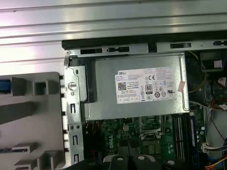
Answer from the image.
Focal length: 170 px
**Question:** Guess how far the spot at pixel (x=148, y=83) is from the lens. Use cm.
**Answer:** ~22.0cm

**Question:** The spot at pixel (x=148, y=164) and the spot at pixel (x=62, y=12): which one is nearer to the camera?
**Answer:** the spot at pixel (x=148, y=164)

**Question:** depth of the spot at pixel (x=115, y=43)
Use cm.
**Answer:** ~20.9cm

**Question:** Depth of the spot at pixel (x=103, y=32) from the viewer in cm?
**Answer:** ~38.1cm

